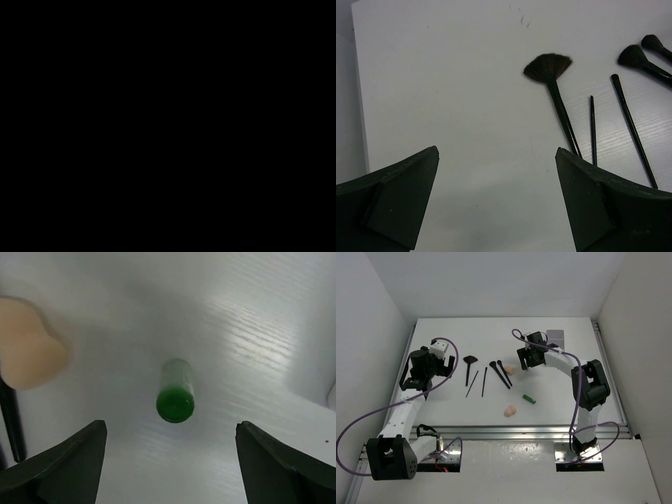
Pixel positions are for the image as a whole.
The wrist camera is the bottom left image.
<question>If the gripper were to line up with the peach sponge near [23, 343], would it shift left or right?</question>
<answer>left</answer>
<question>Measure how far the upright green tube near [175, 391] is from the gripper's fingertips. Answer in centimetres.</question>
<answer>2.4</answer>
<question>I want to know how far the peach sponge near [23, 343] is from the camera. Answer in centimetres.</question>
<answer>16.6</answer>
